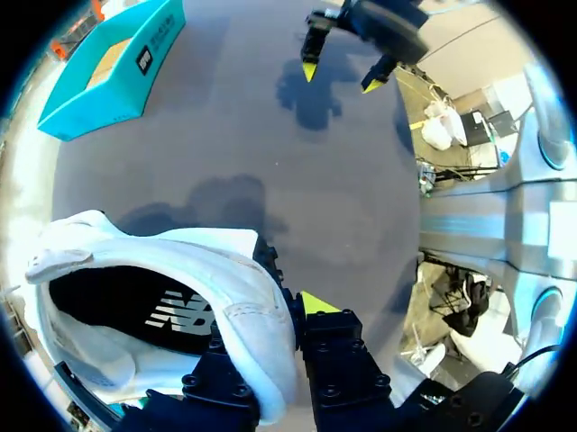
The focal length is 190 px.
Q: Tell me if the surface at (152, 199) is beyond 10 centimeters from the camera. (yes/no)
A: yes
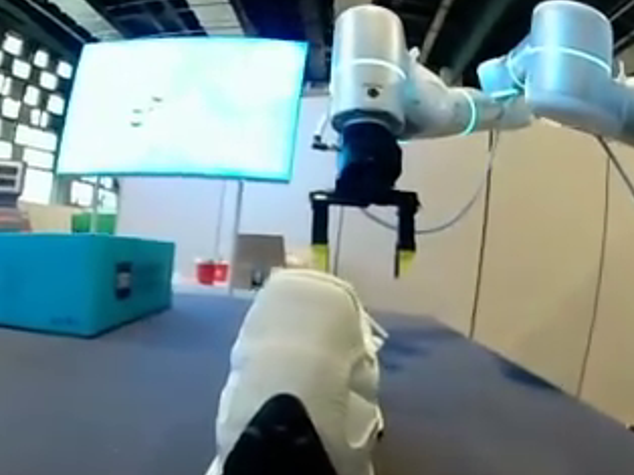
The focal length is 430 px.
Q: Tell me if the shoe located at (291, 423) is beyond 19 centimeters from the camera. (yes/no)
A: no
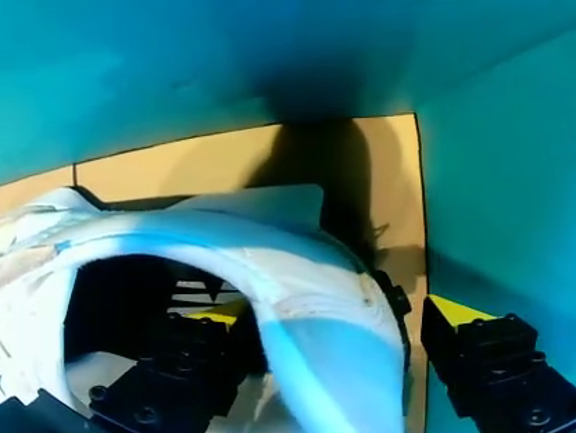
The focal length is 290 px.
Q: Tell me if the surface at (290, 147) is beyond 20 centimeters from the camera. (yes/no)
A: no
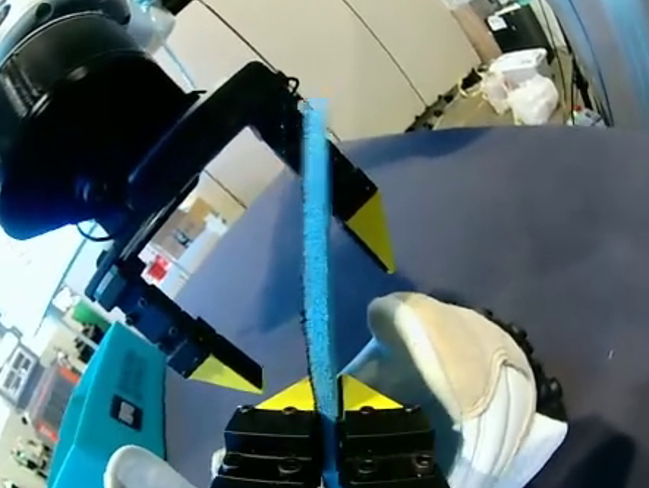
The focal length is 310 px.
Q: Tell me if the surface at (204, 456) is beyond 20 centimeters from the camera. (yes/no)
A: yes
